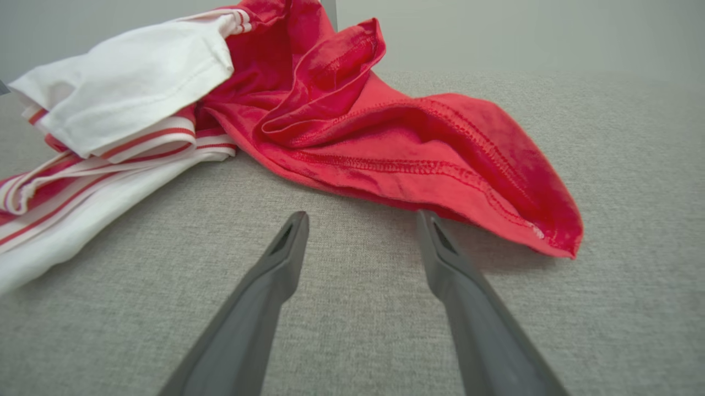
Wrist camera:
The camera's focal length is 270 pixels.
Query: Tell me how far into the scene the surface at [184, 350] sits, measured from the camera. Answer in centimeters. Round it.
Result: Approximately 11 cm
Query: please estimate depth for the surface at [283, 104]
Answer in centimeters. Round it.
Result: Approximately 16 cm
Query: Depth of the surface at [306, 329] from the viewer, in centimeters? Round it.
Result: Approximately 11 cm
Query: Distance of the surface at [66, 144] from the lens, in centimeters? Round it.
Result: Approximately 13 cm
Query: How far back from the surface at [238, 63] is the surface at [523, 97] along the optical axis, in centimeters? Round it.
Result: Approximately 4 cm
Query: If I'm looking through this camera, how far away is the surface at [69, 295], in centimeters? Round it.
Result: Approximately 13 cm
